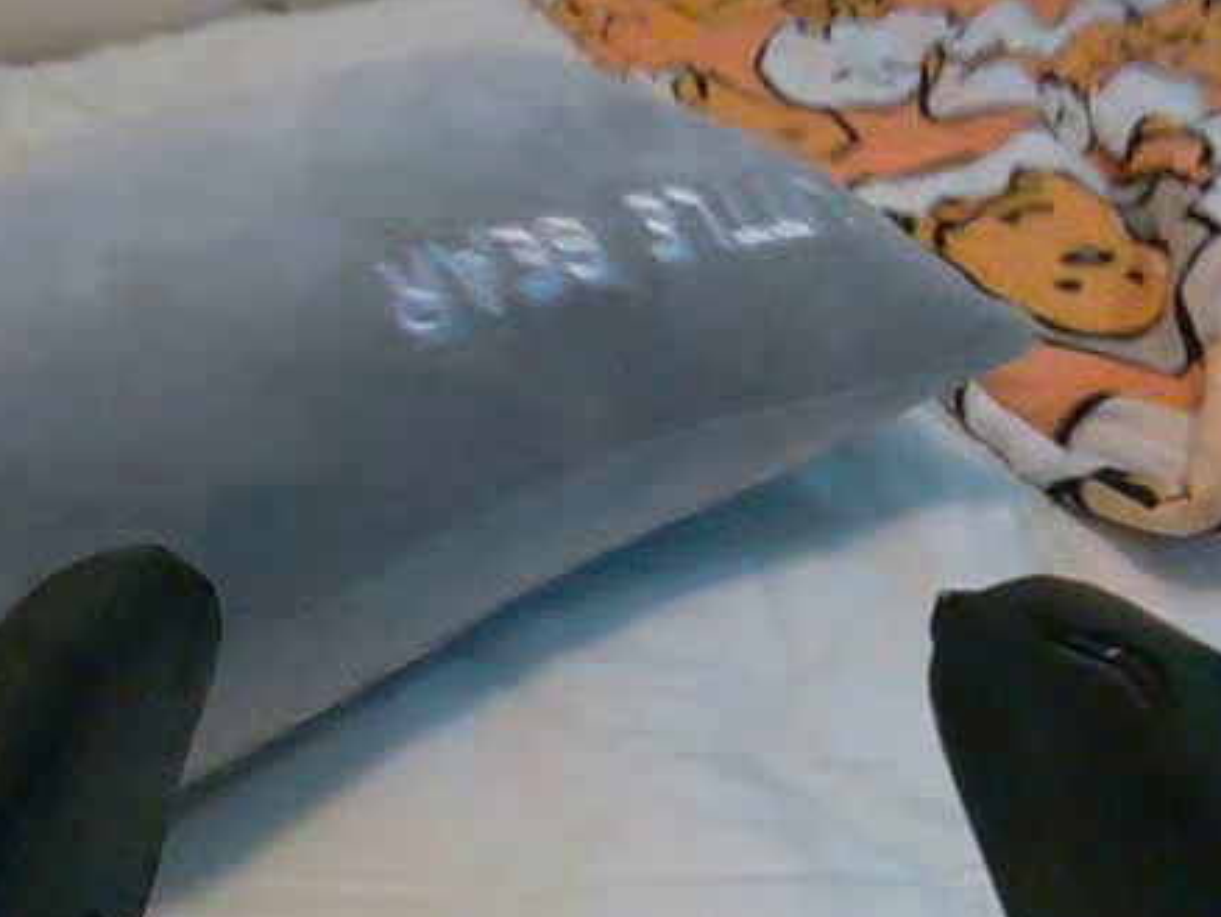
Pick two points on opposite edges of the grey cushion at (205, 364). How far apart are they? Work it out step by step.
Actual size: about 15.7 cm
Opposite edges: (111, 134), (342, 695)
Size in pixels = sqrt((342 - 111)^2 + (695 - 134)^2) = 607 px
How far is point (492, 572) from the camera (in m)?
0.298
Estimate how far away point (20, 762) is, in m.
0.067
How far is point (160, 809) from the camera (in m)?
0.092
